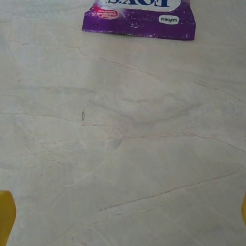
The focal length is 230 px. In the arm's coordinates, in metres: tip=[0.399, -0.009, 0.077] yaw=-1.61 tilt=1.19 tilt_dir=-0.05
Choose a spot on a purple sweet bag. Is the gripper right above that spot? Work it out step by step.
Purple sweet bag: at (140, 7)
Spot straight below the gripper: (125, 240)
Gap right in the picture ≈ 0.019 m
Gap up in the picture ≈ 0.247 m
Picture right, in the arm's axes = (cos(yaw), sin(yaw)) = (cos(-1.61), sin(-1.61)) = (-0.039, -0.999)
Picture up, in the arm's axes = (-sin(yaw), cos(yaw)) = (0.999, -0.039)
Move = gap right × picture right + gap up × picture up = 0.019 × (-0.039, -0.999) + 0.247 × (0.999, -0.039) = (0.246, -0.029) m
New position = tip + move = (0.399, -0.009) + (0.246, -0.029) = (0.645, -0.038) m
Length of the move = √(0.246² + (-0.029)²) = 0.248 m
Lined up (within 0.02 m)? 0.248 ≥ 0.02, so no
